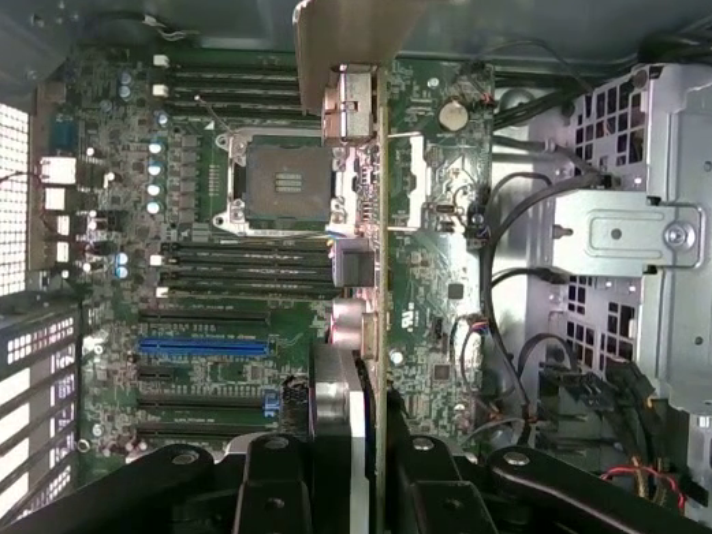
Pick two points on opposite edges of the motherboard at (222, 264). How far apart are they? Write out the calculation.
True size ≈ 29.3 cm
Edges: (51, 264), (476, 264)
Size in the image = 476 - 51 = 425 px
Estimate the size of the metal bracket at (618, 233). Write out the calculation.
True size ≈ 8.5 cm
Edges: (554, 231), (701, 237)
Size in the image = √((701 - 554)² + (237 - 231)²) = 147 px
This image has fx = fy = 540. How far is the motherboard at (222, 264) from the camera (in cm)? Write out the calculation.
Depth = focal length × true size / size in the image = 540 × 29.3 / 425 = 37.2 cm
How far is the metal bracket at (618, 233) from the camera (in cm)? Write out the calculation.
Depth = focal length × true size / size in the image = 540 × 8.5 / 147 = 31.2 cm
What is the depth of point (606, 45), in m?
0.34
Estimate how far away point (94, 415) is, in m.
0.38
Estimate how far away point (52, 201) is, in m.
0.35
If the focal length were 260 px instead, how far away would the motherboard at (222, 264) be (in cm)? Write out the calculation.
Depth = focal length × true size / size in the image = 260 × 29.3 / 425 = 17.9 cm
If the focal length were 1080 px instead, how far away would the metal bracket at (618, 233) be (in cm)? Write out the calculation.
Depth = focal length × true size / size in the image = 1080 × 8.5 / 147 = 62.4 cm
